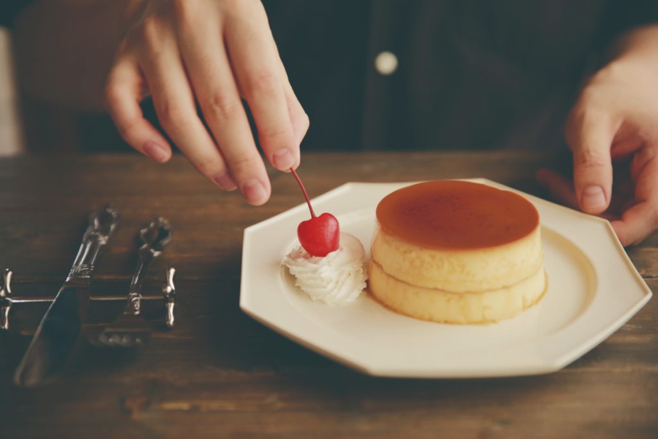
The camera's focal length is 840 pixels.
i wonder if the butter knife is wider than 0.8 cm
Yes
i wonder if the red maraschino cherry @ (x=317, y=229) is wider than 6 cm
No
i wonder if the dessert on plate @ (x=457, y=252) is wider than 4 cm
Yes
What does the red maraschino cherry @ (x=317, y=229) measure lengthwise in centimetres? Digits only.
5.1
